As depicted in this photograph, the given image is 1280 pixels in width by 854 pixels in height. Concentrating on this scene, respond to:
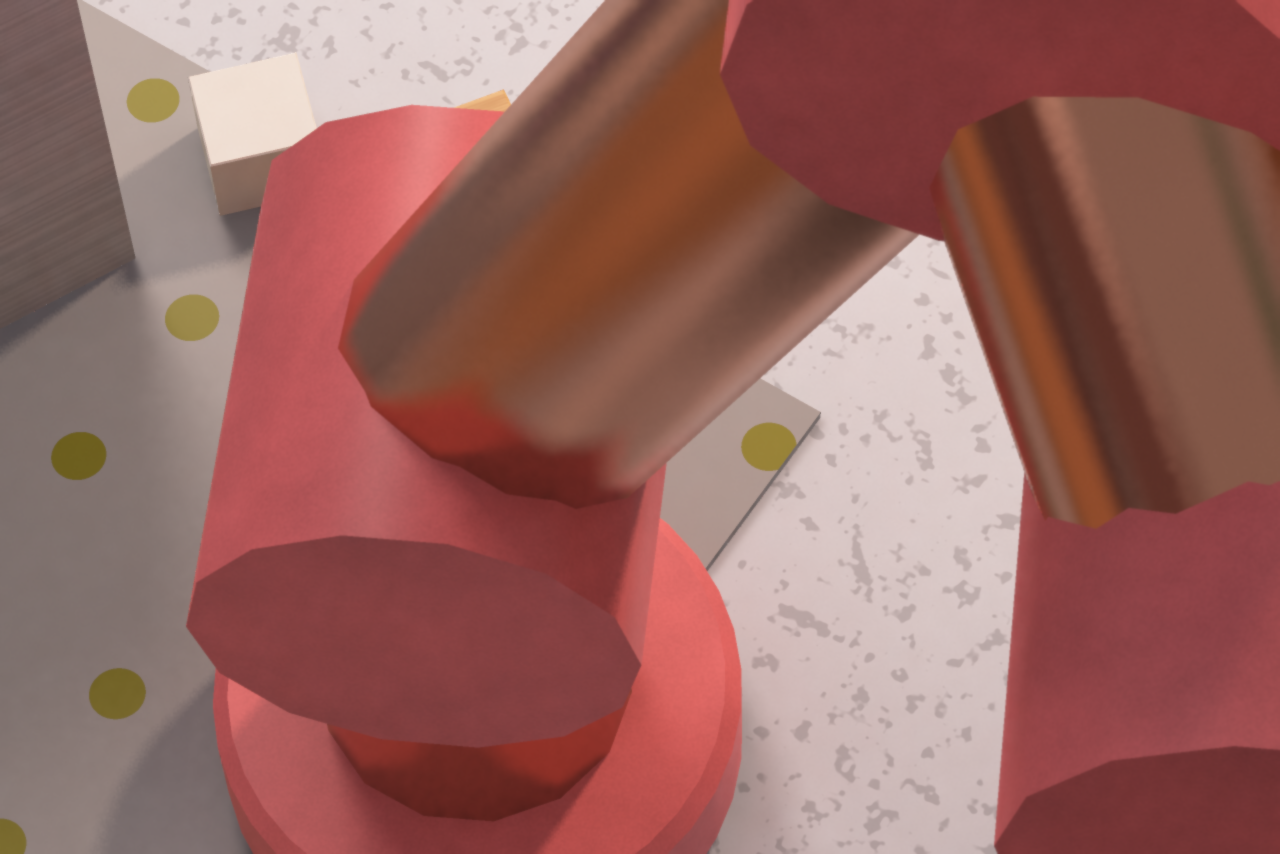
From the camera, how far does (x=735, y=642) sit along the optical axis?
1153mm

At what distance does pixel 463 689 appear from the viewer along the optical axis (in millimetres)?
1026

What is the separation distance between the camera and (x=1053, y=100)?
797 millimetres

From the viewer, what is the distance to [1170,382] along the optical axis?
31.72 inches

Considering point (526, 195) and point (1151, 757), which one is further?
point (526, 195)

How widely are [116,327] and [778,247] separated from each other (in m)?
0.40

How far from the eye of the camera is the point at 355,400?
0.98 meters

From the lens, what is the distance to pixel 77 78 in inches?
46.05

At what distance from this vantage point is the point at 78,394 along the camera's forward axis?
4.031ft

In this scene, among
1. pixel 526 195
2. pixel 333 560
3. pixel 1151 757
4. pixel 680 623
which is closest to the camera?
pixel 1151 757

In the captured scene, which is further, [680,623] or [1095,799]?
[680,623]

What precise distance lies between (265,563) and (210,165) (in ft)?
0.89

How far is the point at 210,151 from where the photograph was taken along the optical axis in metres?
1.24

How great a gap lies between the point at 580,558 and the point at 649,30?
0.15 m

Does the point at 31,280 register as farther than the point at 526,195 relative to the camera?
Yes

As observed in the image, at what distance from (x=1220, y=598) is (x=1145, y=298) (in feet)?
0.17

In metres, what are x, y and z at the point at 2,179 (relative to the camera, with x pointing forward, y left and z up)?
(1.186, 0.163, 0.063)

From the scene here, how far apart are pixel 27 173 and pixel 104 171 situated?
2.6cm

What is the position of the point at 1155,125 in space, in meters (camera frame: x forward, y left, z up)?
(0.796, -0.088, 0.052)

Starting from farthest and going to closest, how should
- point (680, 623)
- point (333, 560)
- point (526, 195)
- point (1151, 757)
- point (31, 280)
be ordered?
point (31, 280) → point (680, 623) → point (333, 560) → point (526, 195) → point (1151, 757)

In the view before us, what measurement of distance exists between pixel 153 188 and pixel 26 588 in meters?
0.12

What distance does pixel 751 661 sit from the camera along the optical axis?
1.19 m

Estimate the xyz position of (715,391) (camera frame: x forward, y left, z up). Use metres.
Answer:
(0.941, -0.015, 0.007)
